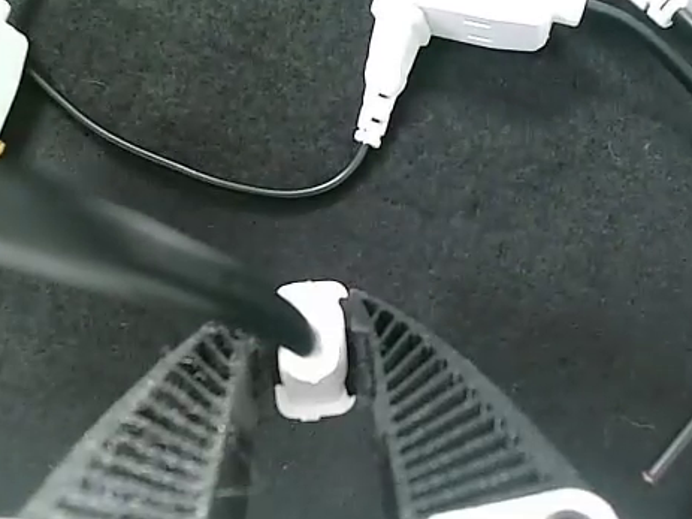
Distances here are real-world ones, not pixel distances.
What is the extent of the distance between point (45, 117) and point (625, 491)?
19.2 cm

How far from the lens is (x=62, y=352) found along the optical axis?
19.4 centimetres

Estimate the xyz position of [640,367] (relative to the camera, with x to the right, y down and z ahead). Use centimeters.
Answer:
(7.7, 2.8, 17.8)

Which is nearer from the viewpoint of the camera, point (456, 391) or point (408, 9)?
point (456, 391)

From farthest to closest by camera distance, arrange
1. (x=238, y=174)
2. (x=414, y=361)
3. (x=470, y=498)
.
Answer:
(x=238, y=174)
(x=414, y=361)
(x=470, y=498)

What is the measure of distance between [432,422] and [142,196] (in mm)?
131

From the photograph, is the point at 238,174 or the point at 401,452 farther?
the point at 238,174

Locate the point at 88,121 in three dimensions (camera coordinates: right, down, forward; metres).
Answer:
(-0.076, -0.041, 0.202)

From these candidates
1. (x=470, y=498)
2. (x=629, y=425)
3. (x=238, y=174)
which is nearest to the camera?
(x=470, y=498)

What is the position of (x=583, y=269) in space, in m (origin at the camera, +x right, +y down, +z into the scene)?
(0.064, 0.003, 0.183)

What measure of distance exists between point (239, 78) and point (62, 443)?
11.4 centimetres

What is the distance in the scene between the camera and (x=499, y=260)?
0.186 meters

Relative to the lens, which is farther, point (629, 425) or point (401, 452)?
point (629, 425)

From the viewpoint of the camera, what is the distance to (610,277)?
0.182m

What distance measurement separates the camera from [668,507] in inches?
6.77

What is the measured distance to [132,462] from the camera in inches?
3.51

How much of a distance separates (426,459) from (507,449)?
1.1 cm

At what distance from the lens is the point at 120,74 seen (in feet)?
0.674

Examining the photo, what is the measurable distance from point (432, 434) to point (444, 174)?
10.9 centimetres

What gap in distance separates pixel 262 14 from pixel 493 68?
0.072 metres

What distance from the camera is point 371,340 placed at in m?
0.117

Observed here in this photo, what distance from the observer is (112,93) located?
20.4 centimetres

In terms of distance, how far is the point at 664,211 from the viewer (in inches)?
7.22
